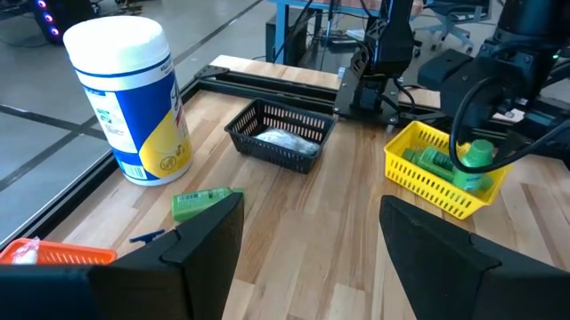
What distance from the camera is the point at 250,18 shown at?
3.99 meters

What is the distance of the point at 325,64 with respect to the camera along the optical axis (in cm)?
259.7

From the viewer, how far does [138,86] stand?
0.33 metres

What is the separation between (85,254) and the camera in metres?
0.30

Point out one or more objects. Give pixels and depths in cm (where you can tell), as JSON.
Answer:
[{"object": "bin", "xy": [427, 178], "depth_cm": 40.4}, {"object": "bottle", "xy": [476, 160]}]

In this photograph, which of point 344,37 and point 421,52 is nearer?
point 344,37

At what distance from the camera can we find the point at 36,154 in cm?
177.4

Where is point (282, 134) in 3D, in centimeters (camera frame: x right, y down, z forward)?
(-0.7, -4.5, 47.1)

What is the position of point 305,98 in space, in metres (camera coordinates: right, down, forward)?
(0.040, -0.136, 0.613)

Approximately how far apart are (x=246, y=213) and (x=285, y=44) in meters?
1.56

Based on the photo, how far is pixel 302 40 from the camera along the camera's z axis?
7.810 ft

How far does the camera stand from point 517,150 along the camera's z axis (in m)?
0.30

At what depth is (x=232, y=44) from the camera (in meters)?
3.27

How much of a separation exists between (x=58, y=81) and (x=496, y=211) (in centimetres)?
318.2

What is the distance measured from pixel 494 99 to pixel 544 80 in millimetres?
63

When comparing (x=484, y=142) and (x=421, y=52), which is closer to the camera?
(x=484, y=142)

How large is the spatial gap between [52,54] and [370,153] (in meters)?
3.60
